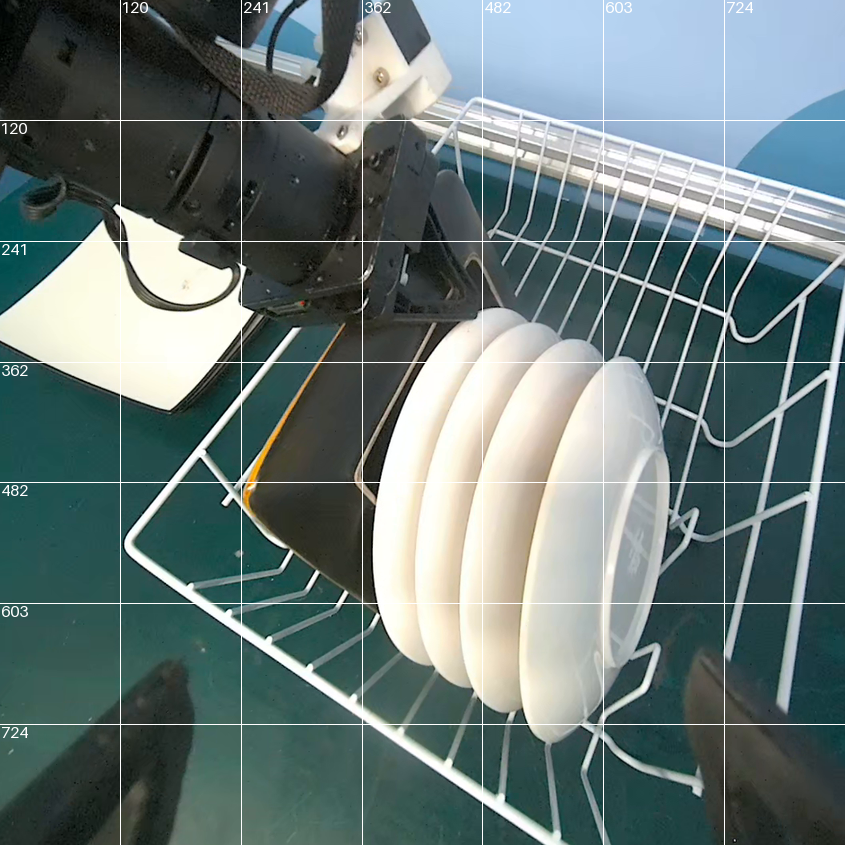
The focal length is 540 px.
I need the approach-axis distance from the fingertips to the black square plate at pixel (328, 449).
133 millimetres.
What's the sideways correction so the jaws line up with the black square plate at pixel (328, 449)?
40 millimetres to the left.
